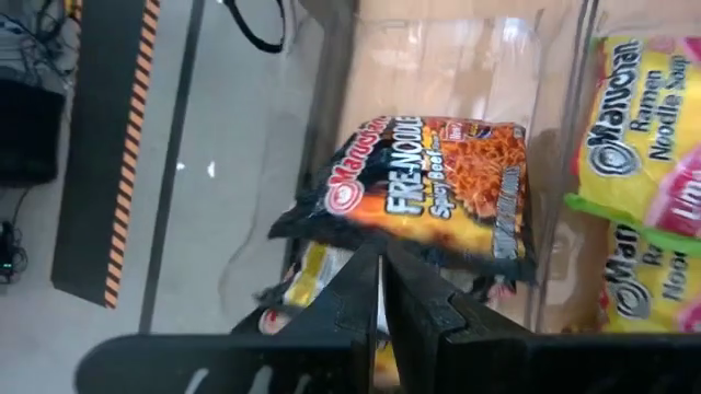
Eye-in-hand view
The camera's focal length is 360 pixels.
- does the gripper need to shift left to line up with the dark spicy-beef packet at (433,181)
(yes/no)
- no
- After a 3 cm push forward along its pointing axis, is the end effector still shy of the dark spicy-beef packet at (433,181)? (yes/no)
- yes
